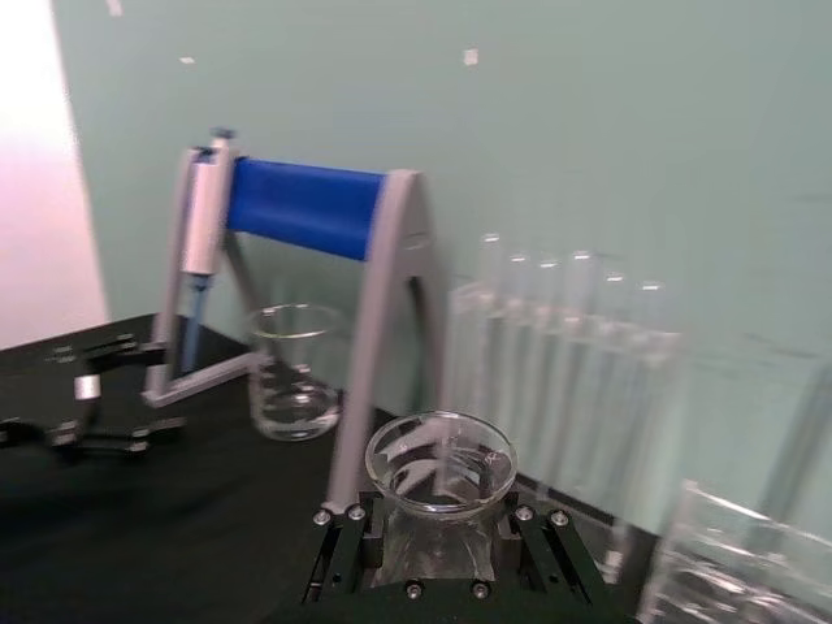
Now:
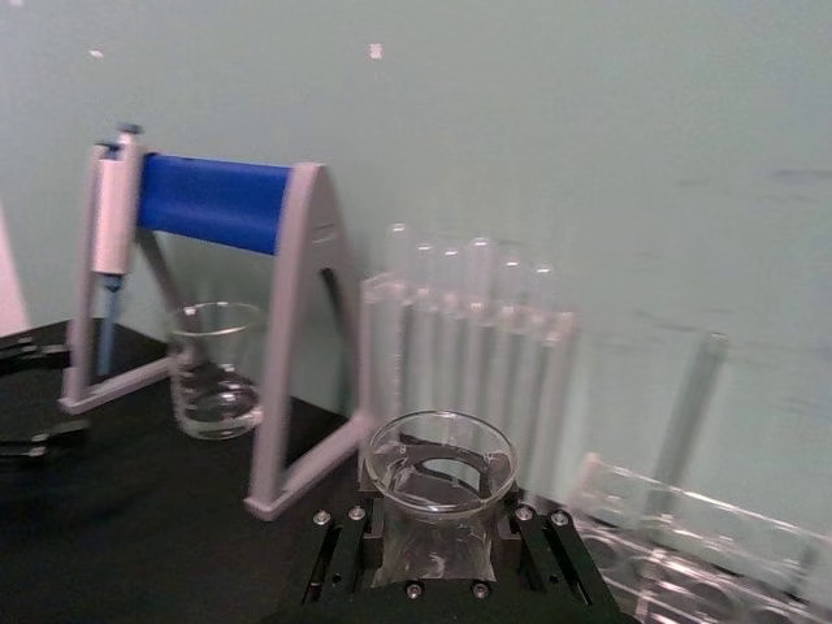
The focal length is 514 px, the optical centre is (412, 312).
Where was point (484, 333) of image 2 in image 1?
[578, 349]
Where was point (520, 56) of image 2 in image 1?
[631, 61]
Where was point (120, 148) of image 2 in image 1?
[214, 152]
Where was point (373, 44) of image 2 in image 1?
[468, 50]
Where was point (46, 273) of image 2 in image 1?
[128, 269]
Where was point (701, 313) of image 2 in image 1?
[827, 339]
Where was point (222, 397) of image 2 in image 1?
[296, 398]
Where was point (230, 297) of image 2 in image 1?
[308, 300]
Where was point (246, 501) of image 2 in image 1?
[325, 506]
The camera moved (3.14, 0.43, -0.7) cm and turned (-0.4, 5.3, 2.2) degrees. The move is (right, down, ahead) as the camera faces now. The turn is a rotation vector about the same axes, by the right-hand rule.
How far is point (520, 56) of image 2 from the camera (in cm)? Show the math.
Match in image 1: (631, 61)
Lens distortion: small
Without the rotation = (631, 61) rotated by (0.4, -5.3, -2.2) degrees = (568, 58)
Disparity in x = 568 - 520 = 48 px
Pixels from centre = 568 - 412 = 156 px
Depth = (focal length * move right - pixels from centre * move ahead) / disparity = (514 * 3.14 - 156 * (-0.7)) / 48 = (1613.96 - (-109.2)) / 48 = 1723.16 / 48 = 35.9 cm
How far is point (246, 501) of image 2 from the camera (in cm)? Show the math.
Match in image 1: (325, 506)
Lens distortion: small
Without the rotation = (325, 506) rotated by (0.4, -5.3, -2.2) degrees = (283, 510)
Disparity in x = 283 - 246 = 37 px
Pixels from centre = 283 - 412 = -129 px
Depth = (focal length * move right - pixels from centre * move ahead) / disparity = (514 * 3.14 - (-129) * (-0.7)) / 37 = (1613.96 - 90.3) / 37 = 1523.66 / 37 = 41.2 cm
